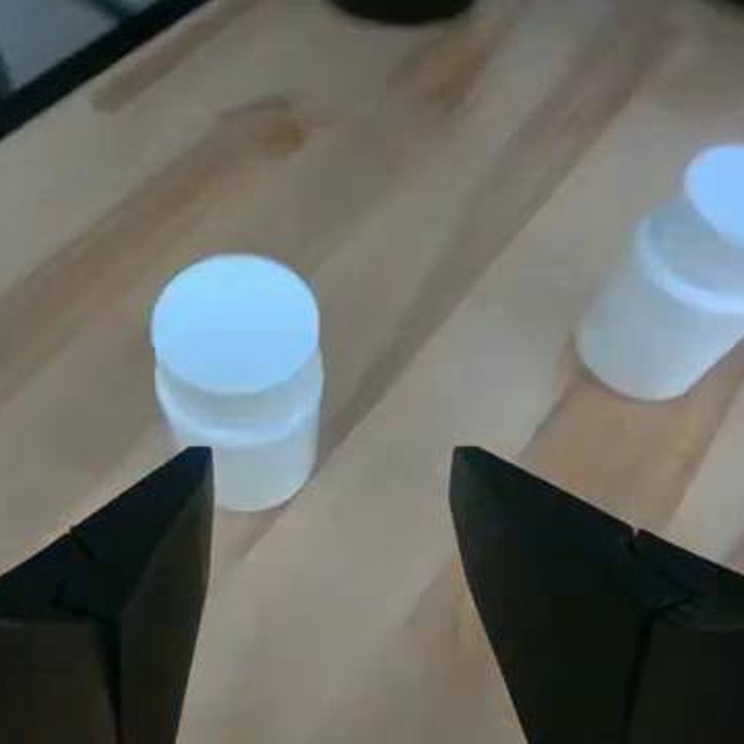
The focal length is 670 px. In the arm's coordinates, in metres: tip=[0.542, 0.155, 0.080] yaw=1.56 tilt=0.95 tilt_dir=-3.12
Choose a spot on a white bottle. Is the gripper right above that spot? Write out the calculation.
White bottle: at (726, 246)
Going straight down, the gripper lands at: (334, 613)
Error right in the image ≈ 0.092 m
Error up in the image ≈ 0.066 m
Image right, in the arm's axes = (cos(yaw), sin(yaw)) = (cos(1.56), sin(1.56)) = (0.011, 1.000)
Image up, in the arm's axes = (-sin(yaw), cos(yaw)) = (-1.000, 0.011)
Move = error right × image right + error up × image up = 0.092 × (0.011, 1.000) + 0.066 × (-1.000, 0.011) = (-0.065, 0.093) m
Target = tip + move = (0.542, 0.155) + (-0.065, 0.093) = (0.477, 0.248) m
Distance to move = √((-0.065)² + 0.093²) = 0.113 m
Lined up (within 0.02 m)? 0.113 ≥ 0.02, so no
